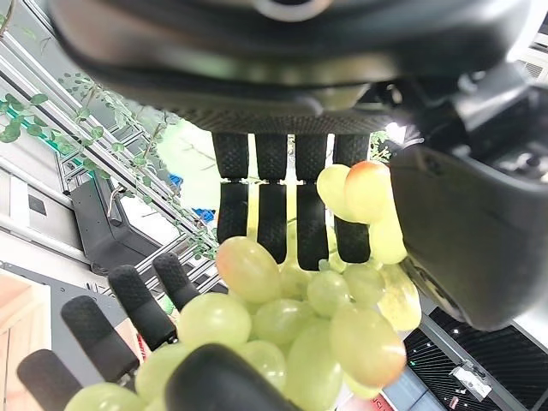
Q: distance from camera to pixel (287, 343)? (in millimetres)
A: Approximately 97 millimetres
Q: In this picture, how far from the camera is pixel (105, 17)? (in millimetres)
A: Approximately 44 millimetres
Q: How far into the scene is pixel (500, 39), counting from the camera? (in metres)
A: Approximately 0.04 metres
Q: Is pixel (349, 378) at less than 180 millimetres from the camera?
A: Yes
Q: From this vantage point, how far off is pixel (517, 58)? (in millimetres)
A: Approximately 49 millimetres
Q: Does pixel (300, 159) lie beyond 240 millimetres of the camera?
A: No
